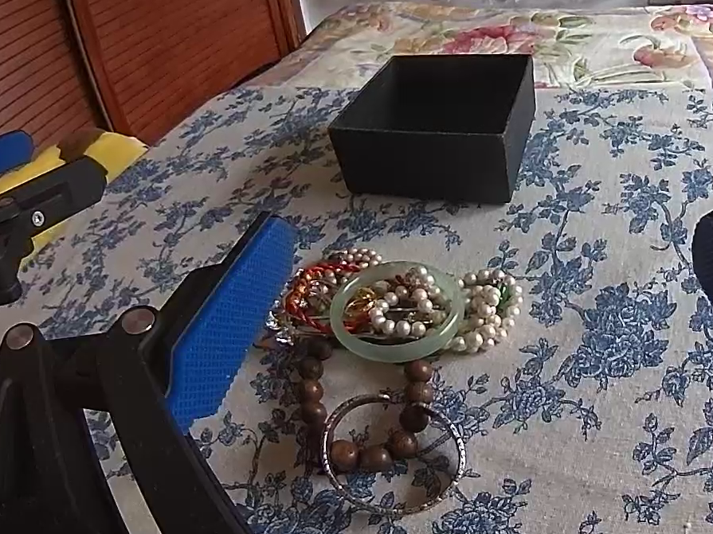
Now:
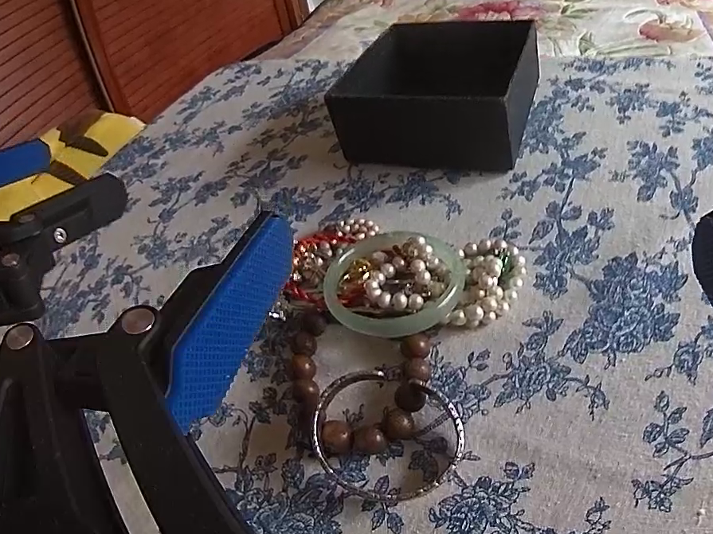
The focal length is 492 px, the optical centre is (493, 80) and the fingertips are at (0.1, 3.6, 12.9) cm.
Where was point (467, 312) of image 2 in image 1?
[467, 339]
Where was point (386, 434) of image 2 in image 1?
[391, 453]
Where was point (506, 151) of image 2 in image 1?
[503, 184]
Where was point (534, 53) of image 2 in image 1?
[531, 84]
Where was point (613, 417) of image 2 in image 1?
[605, 437]
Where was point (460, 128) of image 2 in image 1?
[459, 161]
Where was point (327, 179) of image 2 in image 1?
[330, 208]
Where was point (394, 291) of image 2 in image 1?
[398, 319]
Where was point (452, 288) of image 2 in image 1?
[453, 316]
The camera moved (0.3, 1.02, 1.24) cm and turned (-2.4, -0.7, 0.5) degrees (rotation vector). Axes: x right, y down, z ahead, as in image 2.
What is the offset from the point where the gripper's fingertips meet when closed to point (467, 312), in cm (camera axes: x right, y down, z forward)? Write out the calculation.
In image 1: (467, 339)
Lens distortion: too large to triangulate
Estimated depth ≈ 21.1 cm
Right of the camera ≈ -1.2 cm
Down from the camera ≈ 10.8 cm
From the fingertips = (right, down, depth) − fingertips = (-1.2, 10.8, 21.1) − (0.1, 3.6, 12.9) = (-1.3, 7.2, 8.2) cm
Is that point where the fingertips would close? no
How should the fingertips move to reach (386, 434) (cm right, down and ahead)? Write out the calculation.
In image 1: (391, 453)
Lens distortion: noticeable, but triangulation still works here
With the camera's turn undone = (391, 453) rotated by (2.4, 0.7, -0.5) degrees = (403, 422)
Disparity in x = 403 − 386 = 17 px
Pixels from centre = 403 − 493 = -90 px
Depth = (focal length × move right − pixels from centre × move ahead) / disparity = (492 × 0.3 − (-90) × 1.24) / 17 = (147.6 − (-111.6)) / 17 = 259.2 / 17 = 15.2 cm
Right of the camera ≈ -4.2 cm
Down from the camera ≈ 13.9 cm
From the fingertips = (right, down, depth) − fingertips = (-4.2, 13.9, 15.2) − (0.1, 3.6, 12.9) = (-4.3, 10.3, 2.3) cm
Is that point where the fingertips would close? no
